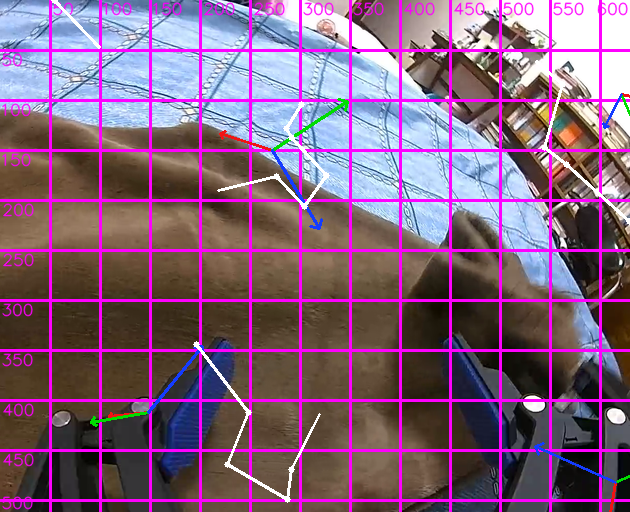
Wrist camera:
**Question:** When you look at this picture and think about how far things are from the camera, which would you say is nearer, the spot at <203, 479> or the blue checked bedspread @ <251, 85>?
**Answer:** The spot at <203, 479>.

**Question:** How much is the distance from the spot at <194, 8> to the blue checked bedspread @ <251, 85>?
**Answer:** About 18.7 cm.

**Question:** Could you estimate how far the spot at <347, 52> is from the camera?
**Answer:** About 49.7 cm.

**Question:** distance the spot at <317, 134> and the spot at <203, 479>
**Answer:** About 35.0 cm.

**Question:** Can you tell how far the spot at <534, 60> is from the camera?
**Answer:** About 200.4 cm.

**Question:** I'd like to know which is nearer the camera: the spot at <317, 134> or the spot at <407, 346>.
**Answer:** The spot at <407, 346>.

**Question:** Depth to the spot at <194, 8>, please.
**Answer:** About 33.6 cm.

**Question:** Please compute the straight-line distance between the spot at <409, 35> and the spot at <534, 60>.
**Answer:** About 205.5 cm.

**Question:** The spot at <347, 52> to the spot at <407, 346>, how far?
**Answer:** About 52.7 cm.

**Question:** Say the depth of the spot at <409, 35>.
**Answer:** About 348.0 cm.

